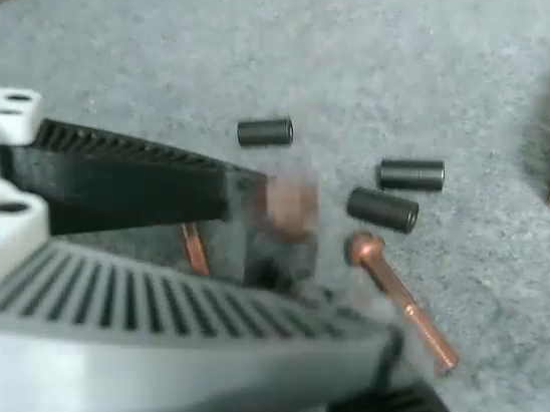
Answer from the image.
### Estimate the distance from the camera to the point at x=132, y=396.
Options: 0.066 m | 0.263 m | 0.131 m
0.066 m

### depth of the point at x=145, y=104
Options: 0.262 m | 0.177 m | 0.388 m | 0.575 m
0.388 m

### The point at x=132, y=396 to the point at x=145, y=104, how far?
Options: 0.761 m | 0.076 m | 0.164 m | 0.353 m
0.353 m

